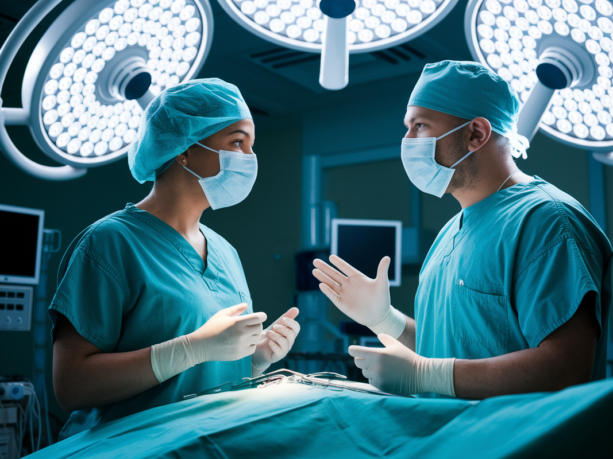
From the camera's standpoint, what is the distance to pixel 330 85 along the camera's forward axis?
1232 millimetres

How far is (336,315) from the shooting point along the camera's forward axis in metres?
5.20

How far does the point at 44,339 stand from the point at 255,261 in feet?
8.44

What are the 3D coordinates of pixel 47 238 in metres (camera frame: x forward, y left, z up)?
(3.99, 1.82, -0.06)

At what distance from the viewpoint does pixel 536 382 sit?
1.04 metres

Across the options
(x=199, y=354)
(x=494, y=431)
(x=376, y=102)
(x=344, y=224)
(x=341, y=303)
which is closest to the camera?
(x=494, y=431)

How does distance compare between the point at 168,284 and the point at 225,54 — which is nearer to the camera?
the point at 168,284

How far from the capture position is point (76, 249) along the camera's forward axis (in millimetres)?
1303

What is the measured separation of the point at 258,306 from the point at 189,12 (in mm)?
4731

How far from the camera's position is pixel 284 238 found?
578 cm

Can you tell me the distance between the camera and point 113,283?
1.27 metres

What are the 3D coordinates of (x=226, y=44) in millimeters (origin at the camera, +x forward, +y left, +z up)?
(4293, 609, 1414)

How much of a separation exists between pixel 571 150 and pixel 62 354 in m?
4.02

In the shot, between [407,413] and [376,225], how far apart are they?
3348 millimetres

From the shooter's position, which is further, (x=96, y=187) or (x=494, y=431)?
(x=96, y=187)

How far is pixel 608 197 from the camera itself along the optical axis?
4053mm

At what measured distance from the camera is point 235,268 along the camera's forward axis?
1676 mm

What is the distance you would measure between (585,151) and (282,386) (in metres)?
3.83

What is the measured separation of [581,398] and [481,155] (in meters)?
0.89

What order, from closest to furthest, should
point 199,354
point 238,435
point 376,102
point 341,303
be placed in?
point 238,435, point 199,354, point 341,303, point 376,102

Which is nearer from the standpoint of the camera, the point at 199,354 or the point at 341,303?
the point at 199,354

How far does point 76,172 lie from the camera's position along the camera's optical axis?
1461mm

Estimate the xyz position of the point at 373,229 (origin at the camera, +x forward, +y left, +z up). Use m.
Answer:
(4.17, -0.50, 0.00)
